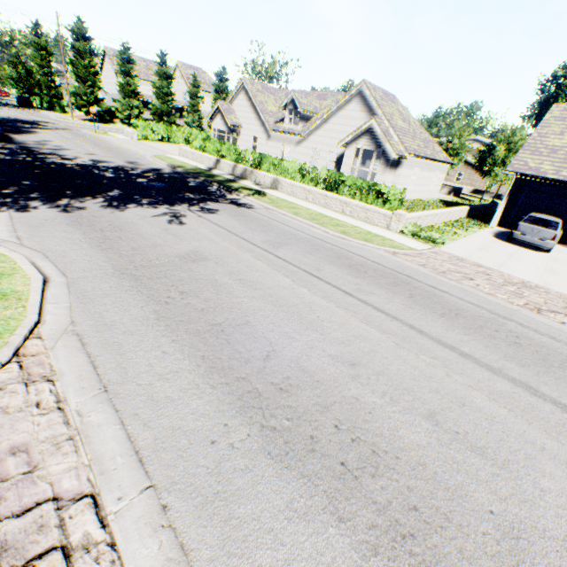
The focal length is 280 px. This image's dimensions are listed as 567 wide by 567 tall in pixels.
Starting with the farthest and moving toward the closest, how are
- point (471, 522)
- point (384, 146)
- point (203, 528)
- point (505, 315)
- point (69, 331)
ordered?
point (384, 146)
point (505, 315)
point (69, 331)
point (471, 522)
point (203, 528)

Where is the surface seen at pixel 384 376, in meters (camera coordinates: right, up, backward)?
(1.58, -1.45, -4.45)

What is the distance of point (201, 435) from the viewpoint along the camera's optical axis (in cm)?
311

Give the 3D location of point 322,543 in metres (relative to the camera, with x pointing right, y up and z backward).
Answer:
(0.34, -2.25, -2.45)

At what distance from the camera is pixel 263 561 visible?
2.28 metres

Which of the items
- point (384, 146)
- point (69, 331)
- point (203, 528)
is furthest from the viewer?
point (384, 146)

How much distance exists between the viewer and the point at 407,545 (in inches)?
100

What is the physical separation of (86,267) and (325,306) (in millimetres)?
5055

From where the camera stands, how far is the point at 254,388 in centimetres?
381

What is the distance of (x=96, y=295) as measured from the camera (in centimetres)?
505

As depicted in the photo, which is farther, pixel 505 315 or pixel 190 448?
pixel 505 315

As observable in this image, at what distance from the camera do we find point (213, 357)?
13.7 ft

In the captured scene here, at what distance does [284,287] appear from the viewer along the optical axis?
6508mm

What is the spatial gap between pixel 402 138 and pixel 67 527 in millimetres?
25110

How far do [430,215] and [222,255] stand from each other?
12.4m

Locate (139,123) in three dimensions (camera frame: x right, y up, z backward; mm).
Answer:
(-15877, 17636, -31266)

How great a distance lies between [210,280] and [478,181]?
184 ft

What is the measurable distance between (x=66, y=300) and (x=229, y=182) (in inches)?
532

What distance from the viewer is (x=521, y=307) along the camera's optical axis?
770 centimetres

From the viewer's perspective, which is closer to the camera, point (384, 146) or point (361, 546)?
point (361, 546)

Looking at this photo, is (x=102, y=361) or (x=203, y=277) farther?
(x=203, y=277)

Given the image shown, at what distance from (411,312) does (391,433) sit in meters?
3.53

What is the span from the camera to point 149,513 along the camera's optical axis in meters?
2.43
